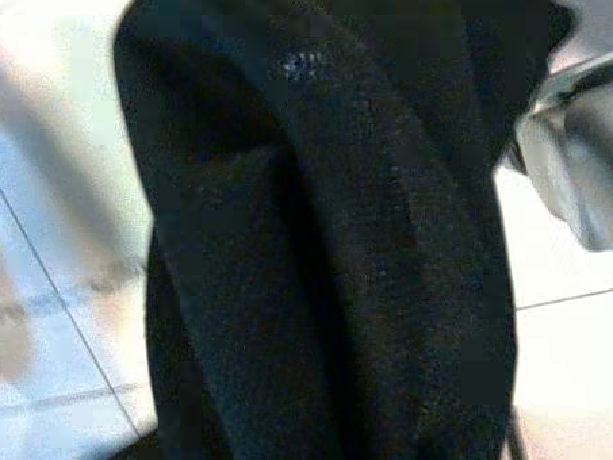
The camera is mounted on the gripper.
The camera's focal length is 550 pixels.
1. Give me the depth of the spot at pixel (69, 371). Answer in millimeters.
990 millimeters
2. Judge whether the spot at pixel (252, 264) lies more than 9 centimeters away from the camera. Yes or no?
no
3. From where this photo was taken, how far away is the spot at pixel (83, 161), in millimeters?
816 millimeters
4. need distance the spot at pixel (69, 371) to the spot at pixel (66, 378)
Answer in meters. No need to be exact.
0.02 meters
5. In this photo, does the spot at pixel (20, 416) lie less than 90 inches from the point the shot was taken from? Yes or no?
yes
